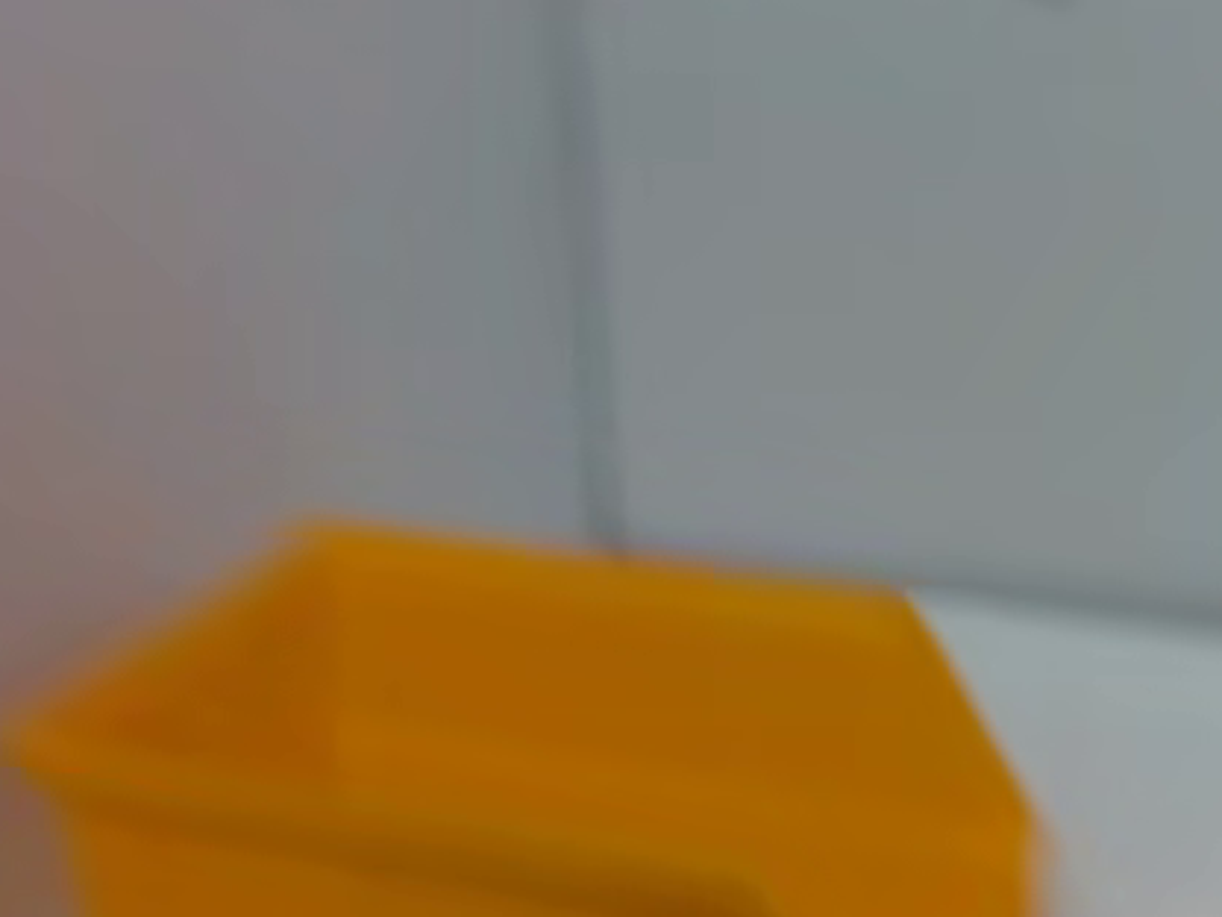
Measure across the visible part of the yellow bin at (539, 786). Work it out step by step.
Actual size ≈ 24.0 cm
Edges: (24, 768), (1009, 768)
Size in the image = 1009 − 24 = 985 px
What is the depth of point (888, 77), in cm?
72.5
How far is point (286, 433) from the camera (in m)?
0.60
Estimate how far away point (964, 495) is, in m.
0.76
